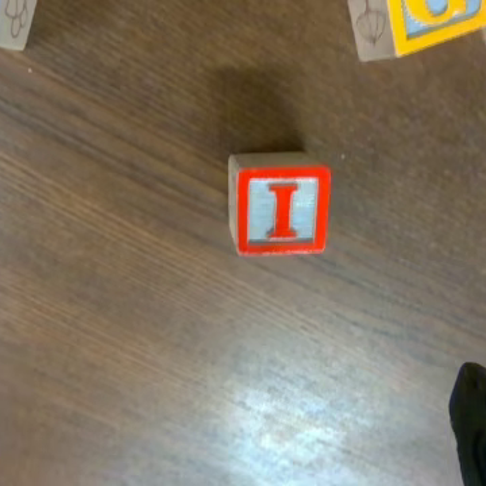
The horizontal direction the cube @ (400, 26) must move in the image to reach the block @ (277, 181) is left.
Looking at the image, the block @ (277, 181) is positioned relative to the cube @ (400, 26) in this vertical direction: down.
